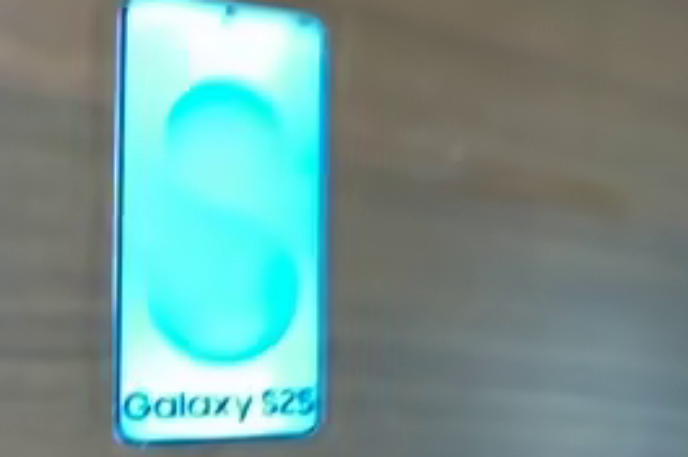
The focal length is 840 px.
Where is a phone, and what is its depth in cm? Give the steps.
Pixel: (221, 71)
Opposite edges: (220, 1), (220, 440)
Size in the image = 440 - 1 = 439 px
Real size ≈ 14.6 cm
Distance from the camera = focal length · real size / size in the image = 840 · 14.6 / 439 = 27.9 cm
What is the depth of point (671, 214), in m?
0.372
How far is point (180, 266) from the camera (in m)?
0.274
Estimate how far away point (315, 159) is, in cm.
29.5
